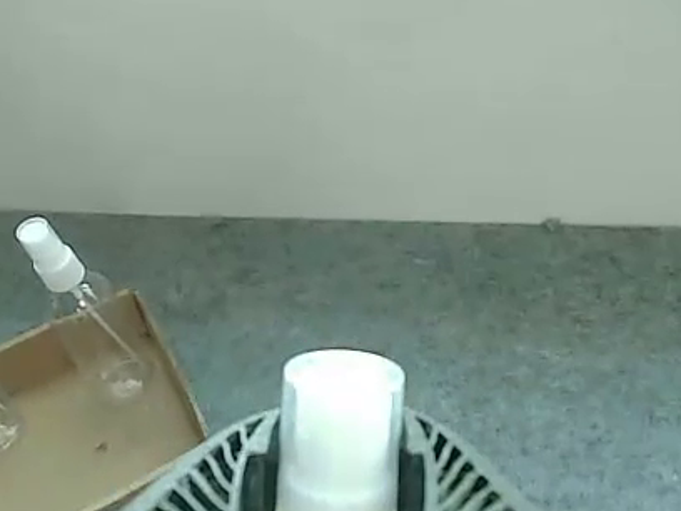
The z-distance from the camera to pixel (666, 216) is 21.2 in.
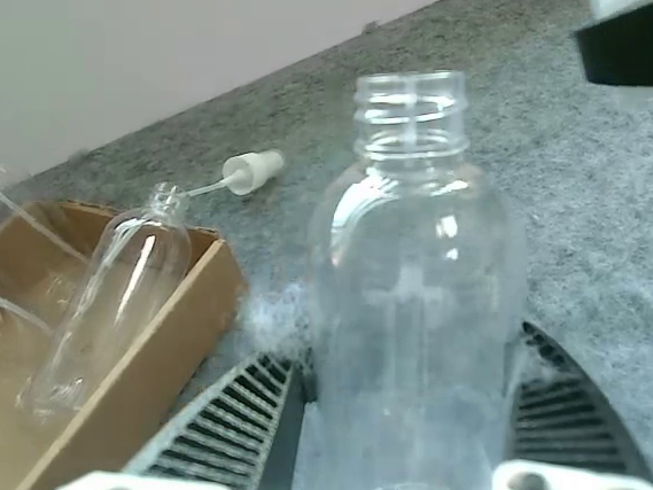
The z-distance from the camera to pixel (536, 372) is 3.8 in.
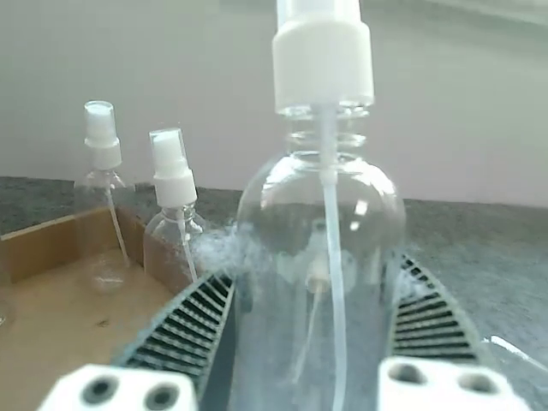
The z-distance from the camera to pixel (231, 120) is 17.5 in.
